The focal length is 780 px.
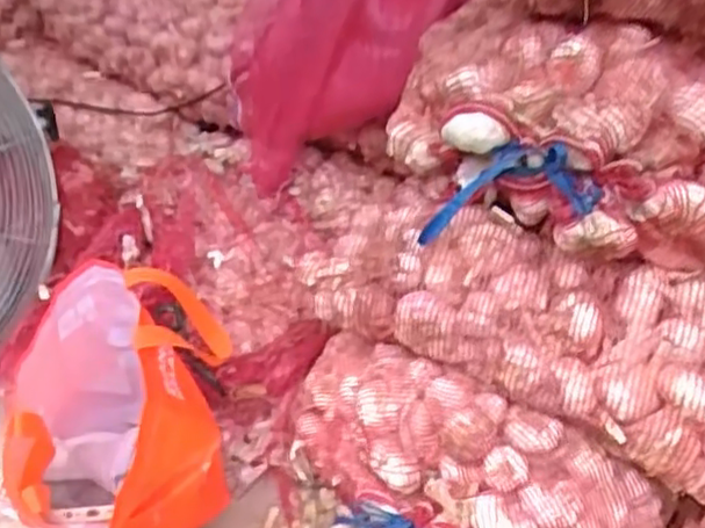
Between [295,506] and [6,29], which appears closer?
[295,506]

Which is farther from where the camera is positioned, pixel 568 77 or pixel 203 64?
pixel 203 64

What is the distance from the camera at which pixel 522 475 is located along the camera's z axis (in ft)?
2.413

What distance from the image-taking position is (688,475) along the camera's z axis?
695mm

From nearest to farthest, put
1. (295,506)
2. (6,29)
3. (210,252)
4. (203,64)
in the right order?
(295,506) < (210,252) < (203,64) < (6,29)

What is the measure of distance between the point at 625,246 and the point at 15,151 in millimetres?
742

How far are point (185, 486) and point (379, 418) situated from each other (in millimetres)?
205

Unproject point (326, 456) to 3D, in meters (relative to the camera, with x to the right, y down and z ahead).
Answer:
(-0.028, 0.207, 0.831)

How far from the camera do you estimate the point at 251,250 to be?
1.050 metres

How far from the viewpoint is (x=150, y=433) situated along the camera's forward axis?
0.711 m

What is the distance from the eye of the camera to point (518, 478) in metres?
0.733

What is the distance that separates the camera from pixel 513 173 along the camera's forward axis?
0.739 meters

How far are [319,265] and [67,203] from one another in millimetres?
418

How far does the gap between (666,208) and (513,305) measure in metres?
0.149

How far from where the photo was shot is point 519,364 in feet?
2.350

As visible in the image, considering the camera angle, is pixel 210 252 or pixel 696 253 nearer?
pixel 696 253

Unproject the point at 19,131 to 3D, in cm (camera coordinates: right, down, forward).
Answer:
(-43.7, -17.5, 98.7)

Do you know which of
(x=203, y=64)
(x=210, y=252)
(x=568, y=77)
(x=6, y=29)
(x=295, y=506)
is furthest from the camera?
(x=6, y=29)

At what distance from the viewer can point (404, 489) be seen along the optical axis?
755 millimetres

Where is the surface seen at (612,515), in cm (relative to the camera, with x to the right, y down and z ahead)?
(24.3, 23.8, 75.7)

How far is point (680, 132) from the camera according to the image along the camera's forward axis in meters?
0.669

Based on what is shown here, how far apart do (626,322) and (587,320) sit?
0.106ft

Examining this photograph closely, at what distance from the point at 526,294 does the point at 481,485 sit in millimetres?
183
